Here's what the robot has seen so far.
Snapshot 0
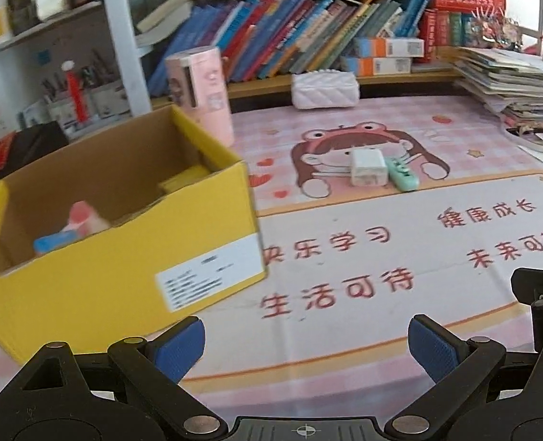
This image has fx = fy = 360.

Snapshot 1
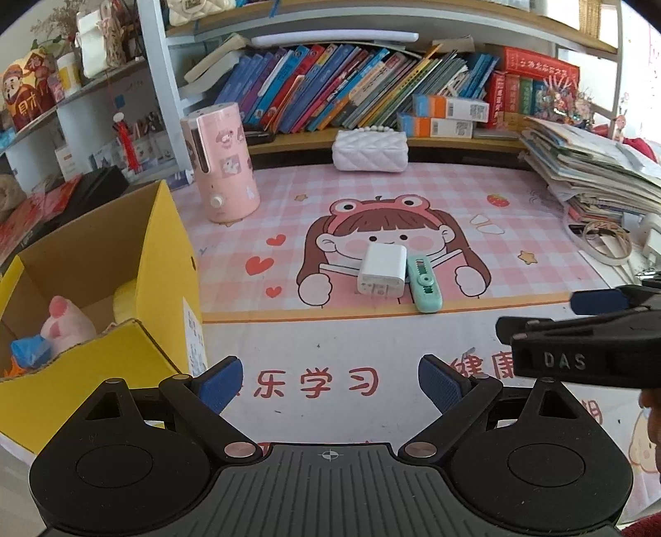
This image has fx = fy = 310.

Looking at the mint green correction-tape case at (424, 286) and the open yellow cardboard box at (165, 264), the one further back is the mint green correction-tape case.
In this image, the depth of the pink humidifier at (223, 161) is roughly 35.9 centimetres.
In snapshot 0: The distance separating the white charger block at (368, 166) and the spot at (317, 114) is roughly 26.3 centimetres.
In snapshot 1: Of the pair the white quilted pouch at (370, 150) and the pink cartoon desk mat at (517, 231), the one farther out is the white quilted pouch.
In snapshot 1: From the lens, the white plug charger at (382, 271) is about 28.0 centimetres away.
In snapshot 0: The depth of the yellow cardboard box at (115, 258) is 23.1 centimetres.
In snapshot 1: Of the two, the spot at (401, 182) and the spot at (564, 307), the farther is the spot at (401, 182).
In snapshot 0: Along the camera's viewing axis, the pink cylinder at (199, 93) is 47.9 centimetres out.
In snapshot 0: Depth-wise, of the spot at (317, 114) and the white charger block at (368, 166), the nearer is the white charger block at (368, 166).
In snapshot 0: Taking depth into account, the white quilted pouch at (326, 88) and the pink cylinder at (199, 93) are 24.6 centimetres apart.
